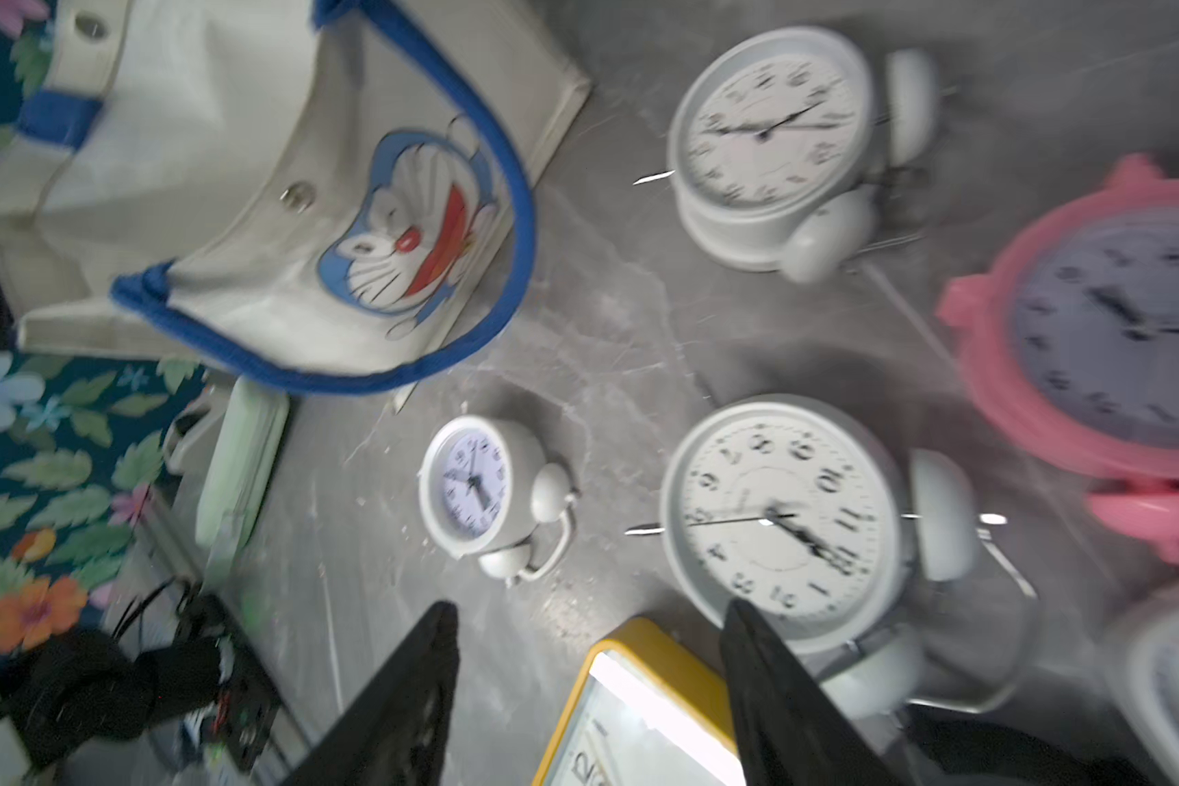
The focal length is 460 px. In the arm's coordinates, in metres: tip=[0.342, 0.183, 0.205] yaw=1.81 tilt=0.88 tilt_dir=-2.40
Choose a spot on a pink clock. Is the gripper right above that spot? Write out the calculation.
Pink clock: at (1108, 335)
Spot straight below the gripper: (731, 561)
Error right in the image ≈ 0.144 m
Error up in the image ≈ 0.081 m
Image right, in the arm's axes = (cos(yaw), sin(yaw)) = (cos(1.81), sin(1.81)) = (-0.237, 0.972)
Image up, in the arm's axes = (-sin(yaw), cos(yaw)) = (-0.972, -0.237)
Move = error right × image right + error up × image up = 0.144 × (-0.237, 0.972) + 0.081 × (-0.972, -0.237) = (-0.113, 0.121) m
New position = tip + move = (0.342, 0.183) + (-0.113, 0.121) = (0.229, 0.304) m
Distance to move = √((-0.113)² + 0.121²) = 0.166 m
Lined up (within 0.02 m)? 0.166 ≥ 0.02, so no
